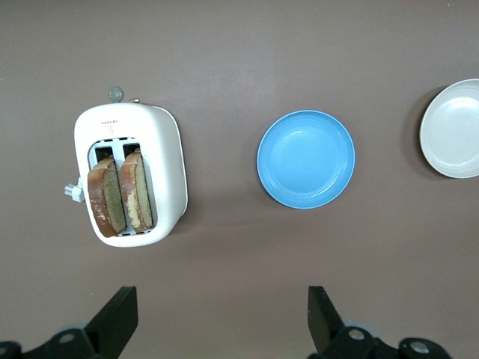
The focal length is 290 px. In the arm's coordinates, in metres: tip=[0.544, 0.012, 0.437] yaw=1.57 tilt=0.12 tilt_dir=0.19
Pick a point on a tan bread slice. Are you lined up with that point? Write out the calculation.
Tan bread slice: pixel (103, 187)
Spot straight below the gripper: (232, 168)
Offset right in the picture ≈ -0.167 m
Offset up in the picture ≈ 0.013 m (measured in the arm's xy plane; from this camera angle, the point appears below the landing spot)
Picture right, in the arm's axes = (cos(yaw), sin(yaw)) = (cos(1.57), sin(1.57)) = (0.001, 1.000)
Picture up, in the arm's axes = (-sin(yaw), cos(yaw)) = (-1.000, 0.001)
Move = offset right · picture right + offset up · picture up = -0.167 · (0.001, 1.000) + 0.013 · (-1.000, 0.001) = (-0.013, -0.167) m
Goal = tip + move = (0.544, 0.012) + (-0.013, -0.167) = (0.531, -0.155) m
Length of the move = √((-0.013)² + (-0.167)²) = 0.168 m
Lined up (within 0.02 m)? 0.168 ≥ 0.02, so no
